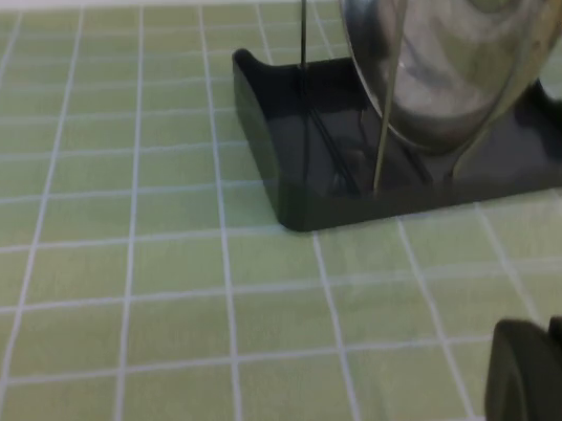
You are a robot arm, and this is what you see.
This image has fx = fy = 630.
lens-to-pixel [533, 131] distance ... 43.0 cm.
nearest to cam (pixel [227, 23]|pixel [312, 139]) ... Pixel [312, 139].
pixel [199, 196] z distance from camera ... 37.0 cm.
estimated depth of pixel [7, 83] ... 46.2 cm.
